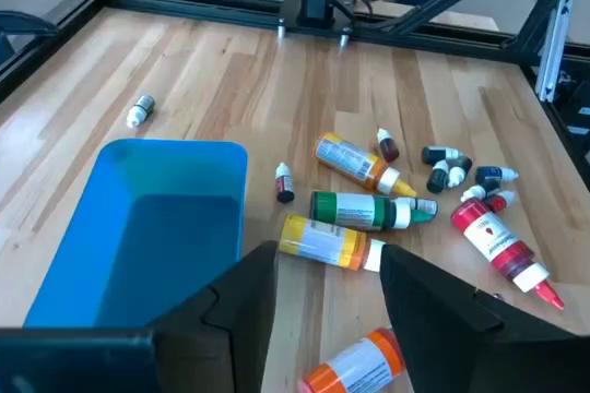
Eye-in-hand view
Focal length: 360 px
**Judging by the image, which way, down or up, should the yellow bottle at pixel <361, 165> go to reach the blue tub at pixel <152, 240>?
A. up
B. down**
B. down

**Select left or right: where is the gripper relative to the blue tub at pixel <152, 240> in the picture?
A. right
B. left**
A. right

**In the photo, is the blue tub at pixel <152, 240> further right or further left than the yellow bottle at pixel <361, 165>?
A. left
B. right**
A. left

